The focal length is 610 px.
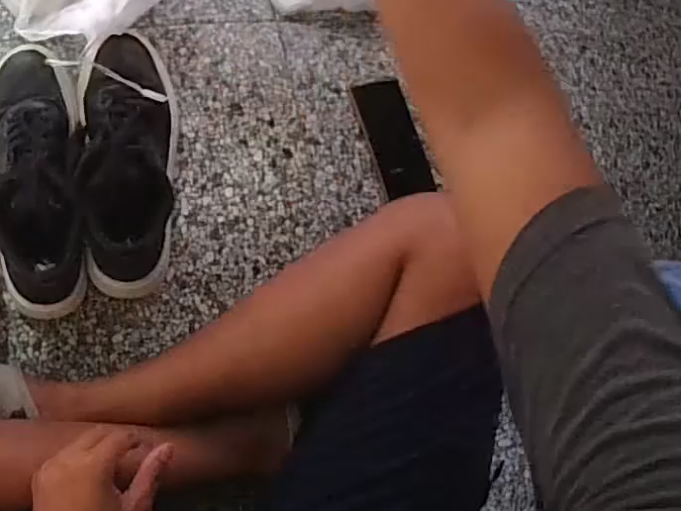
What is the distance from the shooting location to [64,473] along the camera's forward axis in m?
0.394

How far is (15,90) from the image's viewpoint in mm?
545

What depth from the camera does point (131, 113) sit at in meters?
0.576

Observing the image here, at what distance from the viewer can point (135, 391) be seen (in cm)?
53.7

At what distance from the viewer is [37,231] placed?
0.517 m

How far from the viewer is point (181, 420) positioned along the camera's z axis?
1.756 ft

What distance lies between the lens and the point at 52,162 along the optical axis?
1.712 ft

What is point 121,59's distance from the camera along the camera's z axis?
602 millimetres
